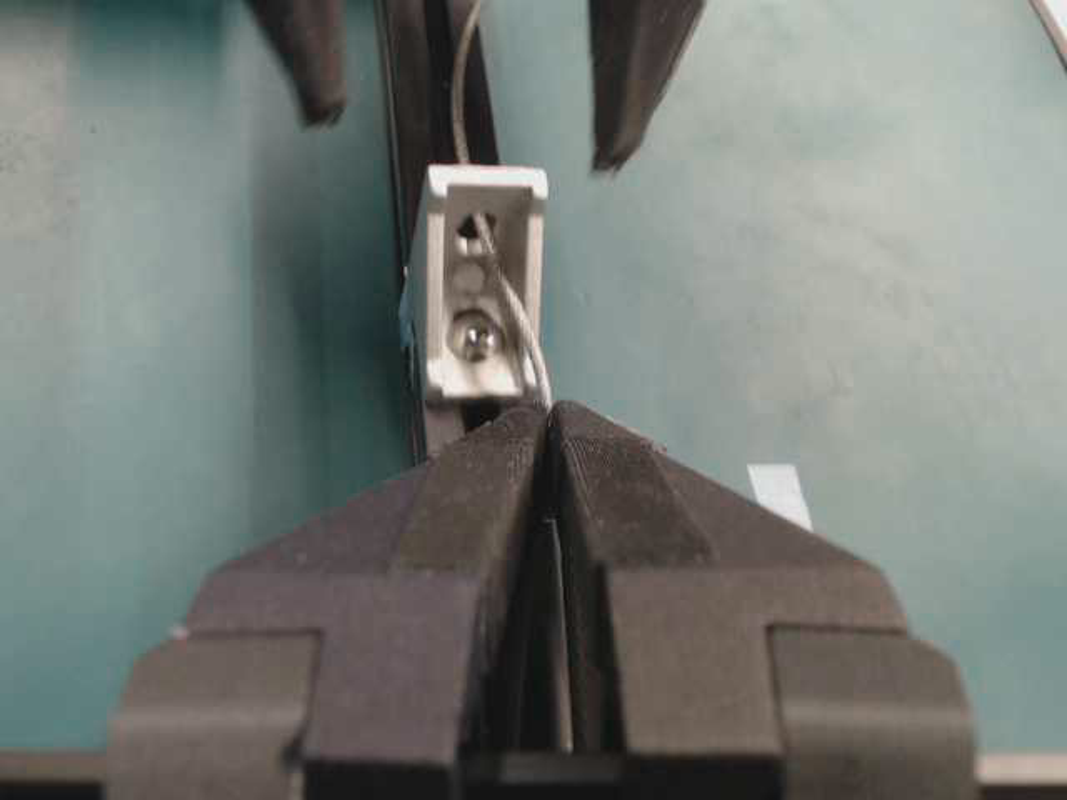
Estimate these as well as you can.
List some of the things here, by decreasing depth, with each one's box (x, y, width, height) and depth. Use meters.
1. black metal rail: [377, 0, 121, 460], 0.225 m
2. silver metal bracket: [405, 165, 144, 240], 0.176 m

